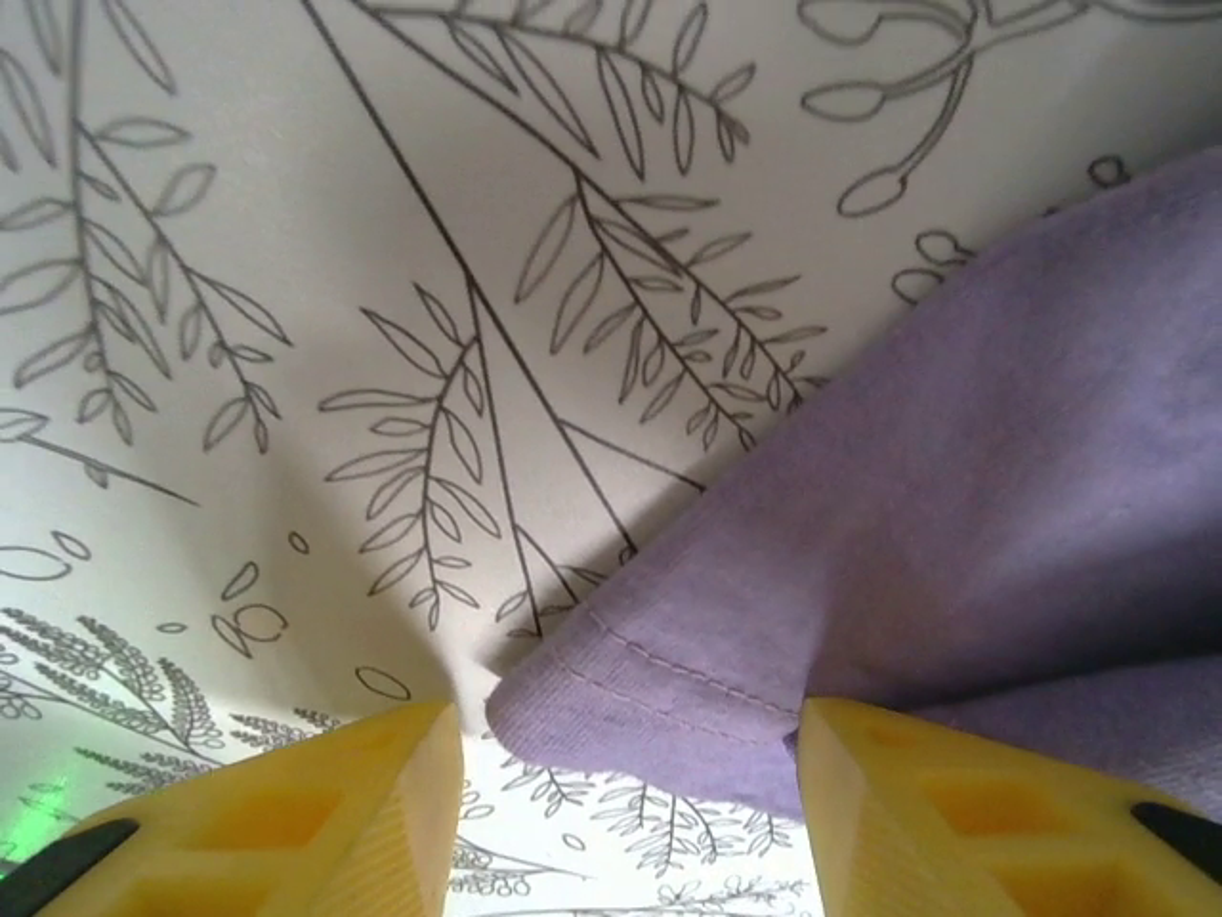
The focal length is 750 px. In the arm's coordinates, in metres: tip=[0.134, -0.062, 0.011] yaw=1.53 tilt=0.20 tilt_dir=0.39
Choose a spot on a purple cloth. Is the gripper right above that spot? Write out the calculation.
Purple cloth: at (986, 514)
Spot straight below the gripper: (631, 731)
Offset right in the image ≈ 0.037 m
Offset up in the image ≈ 0.034 m
Image right, in the arm's axes = (cos(yaw), sin(yaw)) = (cos(1.53), sin(1.53)) = (0.041, 0.999)
Image up, in the arm's axes = (-sin(yaw), cos(yaw)) = (-0.999, 0.041)
Move = offset right × image right + offset up × image up = 0.037 × (0.041, 0.999) + 0.034 × (-0.999, 0.041) = (-0.032, 0.038) m
Goal = tip + move = (0.134, -0.062) + (-0.032, 0.038) = (0.102, -0.024) m
Distance to move = √((-0.032)² + 0.038²) = 0.050 m
Lined up (within 0.02 m)? 0.050 ≥ 0.02, so no
